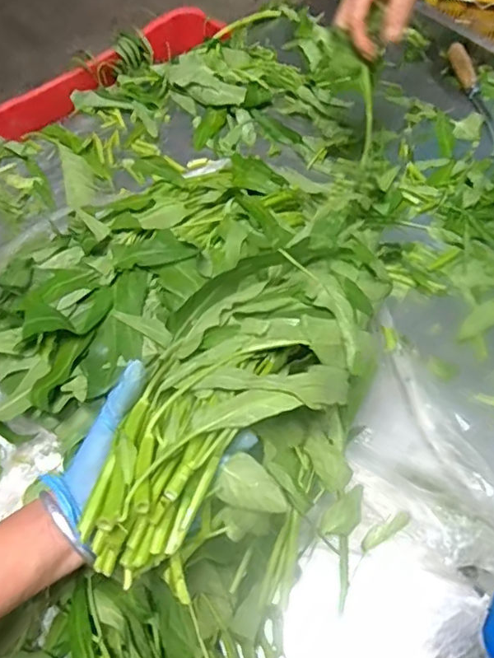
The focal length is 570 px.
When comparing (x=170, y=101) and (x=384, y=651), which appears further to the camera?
(x=170, y=101)

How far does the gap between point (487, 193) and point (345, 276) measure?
0.290 metres

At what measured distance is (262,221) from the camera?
1.916ft

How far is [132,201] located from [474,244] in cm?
39.4

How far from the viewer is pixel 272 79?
2.653 feet

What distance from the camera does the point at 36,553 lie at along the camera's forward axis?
0.373 m

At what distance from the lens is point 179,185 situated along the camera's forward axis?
0.642m

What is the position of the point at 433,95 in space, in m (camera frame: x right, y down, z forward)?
(0.267, -0.334, 0.824)

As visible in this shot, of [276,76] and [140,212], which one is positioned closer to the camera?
[140,212]

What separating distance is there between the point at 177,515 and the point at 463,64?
727mm

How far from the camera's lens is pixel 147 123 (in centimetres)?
78.6

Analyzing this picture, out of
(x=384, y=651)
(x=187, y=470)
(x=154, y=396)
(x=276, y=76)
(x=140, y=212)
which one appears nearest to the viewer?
(x=187, y=470)

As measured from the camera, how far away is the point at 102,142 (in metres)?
0.773

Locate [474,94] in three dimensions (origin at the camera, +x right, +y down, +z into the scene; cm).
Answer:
(31.2, -32.1, 78.8)

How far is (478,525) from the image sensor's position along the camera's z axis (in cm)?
44.8

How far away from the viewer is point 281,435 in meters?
0.433

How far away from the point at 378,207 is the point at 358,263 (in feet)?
0.583

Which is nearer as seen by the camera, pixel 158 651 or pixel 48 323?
pixel 158 651

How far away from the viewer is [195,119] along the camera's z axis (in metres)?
0.788

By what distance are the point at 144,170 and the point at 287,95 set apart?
22.7 cm

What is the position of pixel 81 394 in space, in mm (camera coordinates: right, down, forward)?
(-149, 59, 511)

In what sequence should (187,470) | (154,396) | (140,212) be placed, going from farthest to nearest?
(140,212) > (154,396) > (187,470)

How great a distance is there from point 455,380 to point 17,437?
42.9cm
